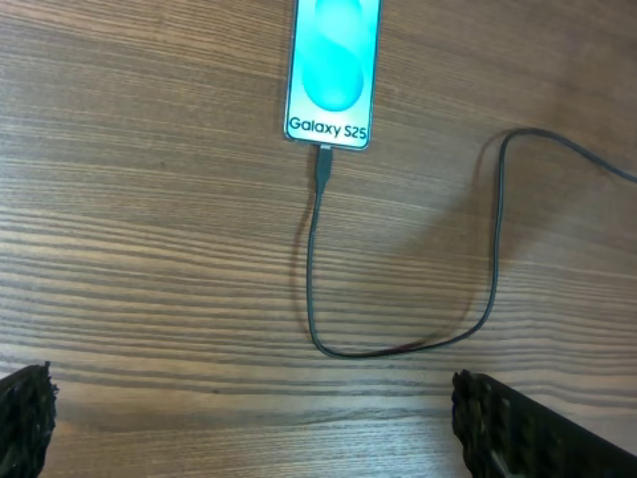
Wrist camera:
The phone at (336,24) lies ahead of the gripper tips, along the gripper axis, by 29.5 centimetres.
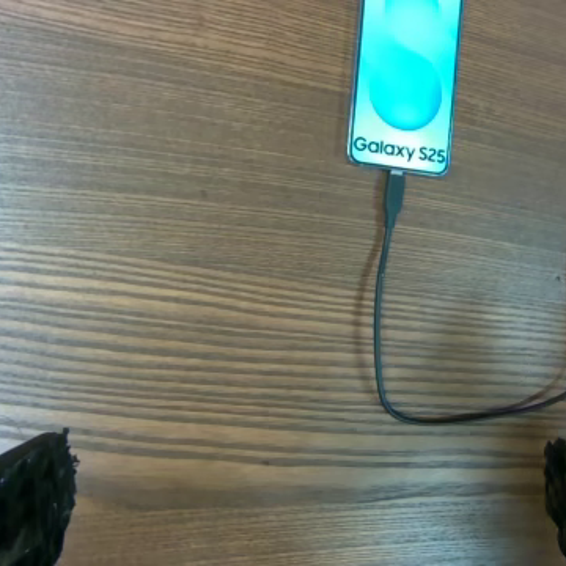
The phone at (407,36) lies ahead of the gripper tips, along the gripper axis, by 29.2 centimetres.
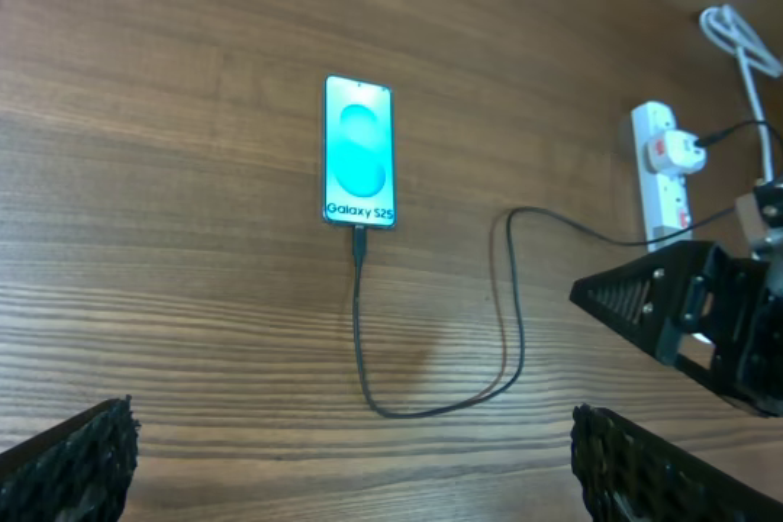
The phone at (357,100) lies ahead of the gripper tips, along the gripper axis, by 40.3 centimetres.
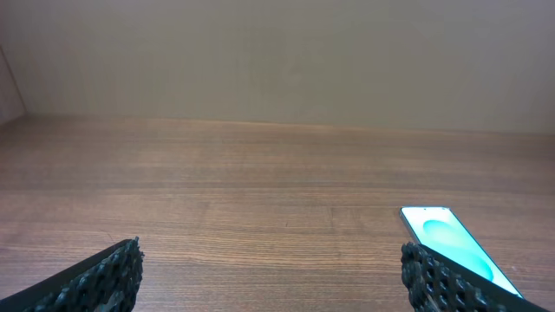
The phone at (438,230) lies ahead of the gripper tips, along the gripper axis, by 19.7 centimetres.
